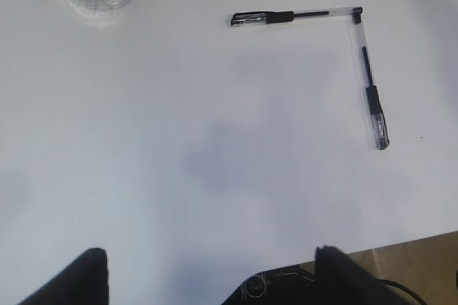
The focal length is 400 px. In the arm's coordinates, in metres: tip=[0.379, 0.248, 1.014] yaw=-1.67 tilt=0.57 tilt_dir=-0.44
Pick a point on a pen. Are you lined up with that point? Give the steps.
Pen: at (259, 16)
Where the gripper would land: (149, 250)
Gap right in the image ≈ 0.104 m
Gap up in the image ≈ 0.234 m
Image right, in the arm's axes = (cos(yaw), sin(yaw)) = (cos(-1.67), sin(-1.67)) = (-0.099, -0.995)
Image up, in the arm's axes = (-sin(yaw), cos(yaw)) = (0.995, -0.099)
Move = gap right × image right + gap up × image up = 0.104 × (-0.099, -0.995) + 0.234 × (0.995, -0.099) = (0.223, -0.127) m
Goal = tip + move = (0.379, 0.248) + (0.223, -0.127) = (0.602, 0.121) m
Distance to move = √(0.223² + (-0.127)²) = 0.257 m
Lined up (within 0.02 m)? 0.257 ≥ 0.02, so no
